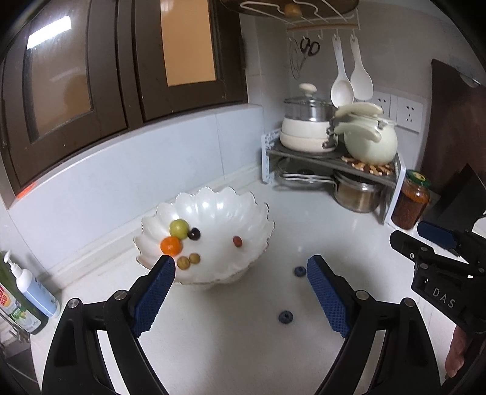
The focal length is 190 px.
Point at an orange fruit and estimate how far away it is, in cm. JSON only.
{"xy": [171, 246], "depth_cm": 36.1}
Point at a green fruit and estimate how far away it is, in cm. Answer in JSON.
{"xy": [178, 228], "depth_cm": 39.7}
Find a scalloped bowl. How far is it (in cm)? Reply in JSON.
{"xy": [225, 214], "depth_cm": 46.1}
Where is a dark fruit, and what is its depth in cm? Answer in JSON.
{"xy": [194, 233], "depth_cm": 40.3}
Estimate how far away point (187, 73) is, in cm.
41.9
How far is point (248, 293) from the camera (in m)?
0.30
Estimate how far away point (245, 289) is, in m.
0.31
